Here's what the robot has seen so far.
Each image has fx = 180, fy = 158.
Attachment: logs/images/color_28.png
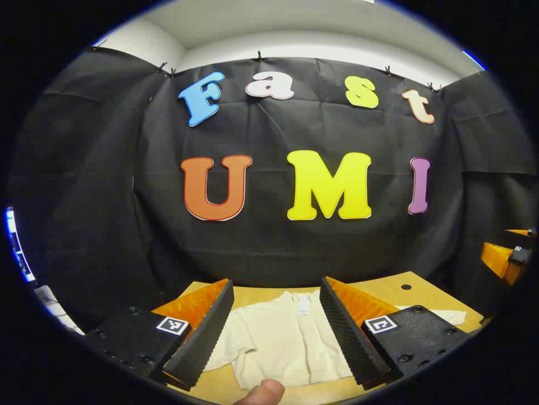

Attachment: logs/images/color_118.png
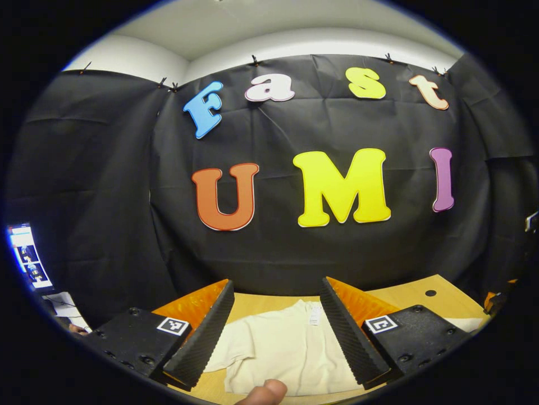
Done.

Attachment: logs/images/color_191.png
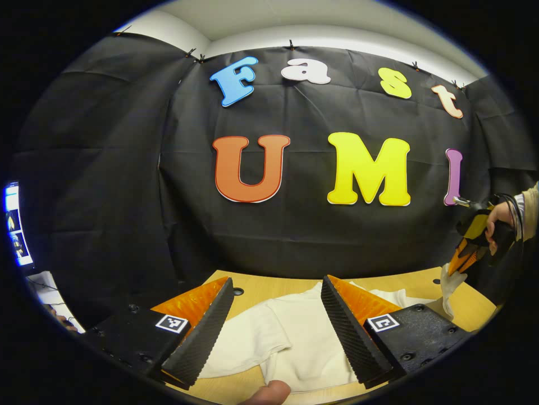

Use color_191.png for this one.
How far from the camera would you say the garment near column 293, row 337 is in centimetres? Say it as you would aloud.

Thirty-one centimetres

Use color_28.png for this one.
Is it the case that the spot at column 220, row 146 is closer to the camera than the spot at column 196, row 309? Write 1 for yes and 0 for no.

0

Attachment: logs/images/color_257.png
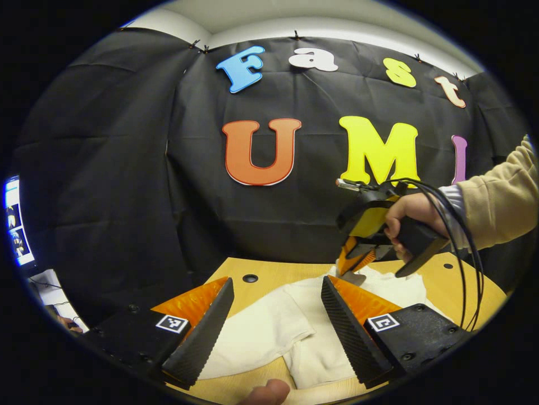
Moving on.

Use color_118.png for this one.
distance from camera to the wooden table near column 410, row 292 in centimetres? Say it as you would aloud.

Forty-five centimetres

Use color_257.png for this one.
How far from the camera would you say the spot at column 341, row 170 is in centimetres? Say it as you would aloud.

Fifty-seven centimetres

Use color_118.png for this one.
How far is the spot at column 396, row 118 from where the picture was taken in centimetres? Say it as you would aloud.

Fifty-three centimetres

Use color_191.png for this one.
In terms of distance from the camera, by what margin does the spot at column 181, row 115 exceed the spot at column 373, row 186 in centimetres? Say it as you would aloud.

Thirteen centimetres

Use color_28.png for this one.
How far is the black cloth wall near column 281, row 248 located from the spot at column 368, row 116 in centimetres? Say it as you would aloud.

Seventy-seven centimetres

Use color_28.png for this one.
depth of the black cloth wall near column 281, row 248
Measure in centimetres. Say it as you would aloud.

Sixty-seven centimetres

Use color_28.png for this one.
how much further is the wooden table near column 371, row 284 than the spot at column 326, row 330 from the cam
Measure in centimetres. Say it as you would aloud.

Twenty-three centimetres

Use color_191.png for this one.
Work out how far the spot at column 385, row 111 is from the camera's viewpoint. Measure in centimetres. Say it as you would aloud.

Fifty-four centimetres

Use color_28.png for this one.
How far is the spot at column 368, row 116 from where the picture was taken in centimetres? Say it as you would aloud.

Sixty-five centimetres

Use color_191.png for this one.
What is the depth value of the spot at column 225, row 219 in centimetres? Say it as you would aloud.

Sixty-seven centimetres

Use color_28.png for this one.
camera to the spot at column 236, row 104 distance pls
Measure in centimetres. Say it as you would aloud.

Sixty-nine centimetres

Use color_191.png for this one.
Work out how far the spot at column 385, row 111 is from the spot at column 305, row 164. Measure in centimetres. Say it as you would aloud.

Forty-six centimetres

